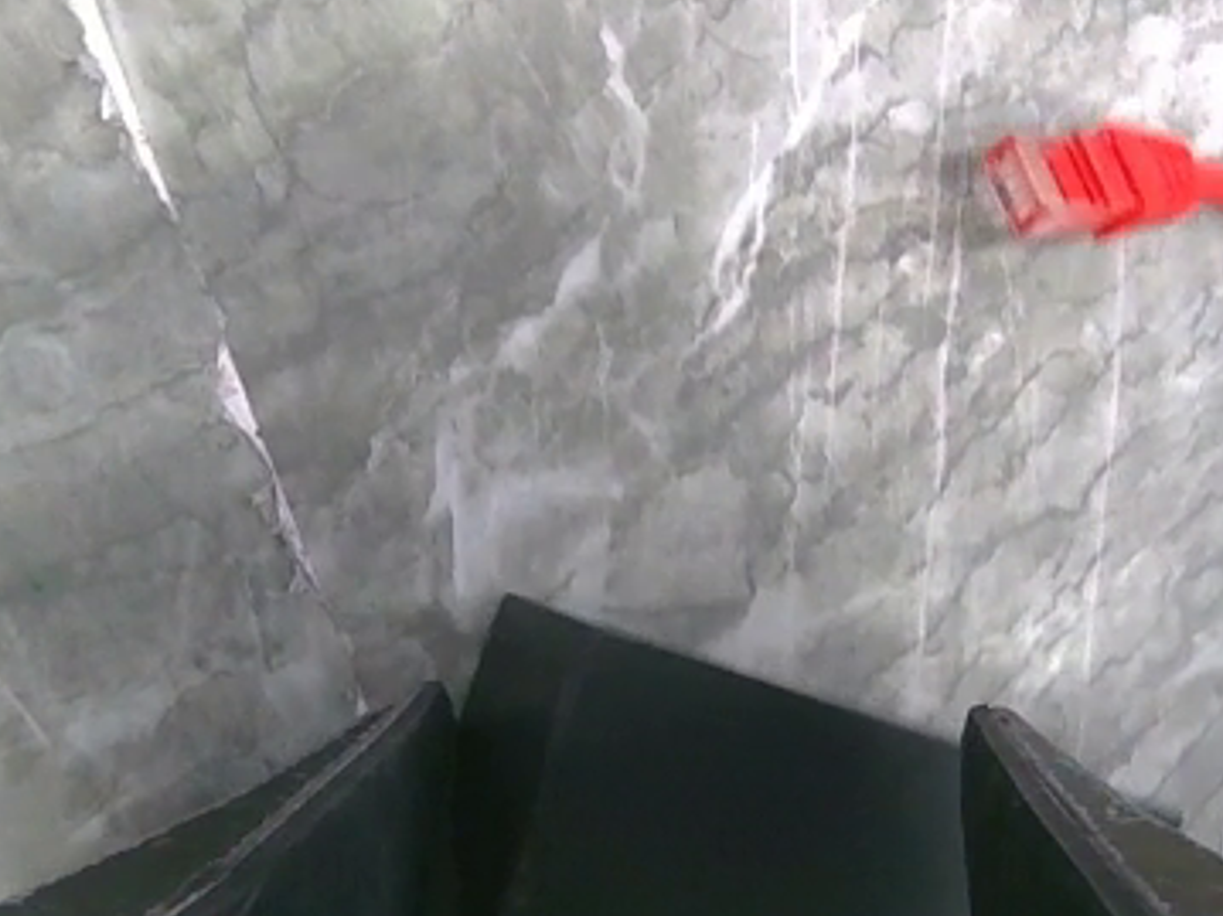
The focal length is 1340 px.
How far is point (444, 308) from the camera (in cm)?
14.8
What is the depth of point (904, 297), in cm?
18.2
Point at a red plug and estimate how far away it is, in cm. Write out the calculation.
Position in the image: (1098, 182)
Opposite edges: (1087, 132), (1099, 237)
Span in pixels = √((1099 − 1087)² + (237 − 132)²) = 106 px
Physical span ≈ 1.5 cm
Distance from the camera = focal length × physical span / span in pixels = 1340 × 1.5 / 106 = 19.0 cm
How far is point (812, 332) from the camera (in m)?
0.17
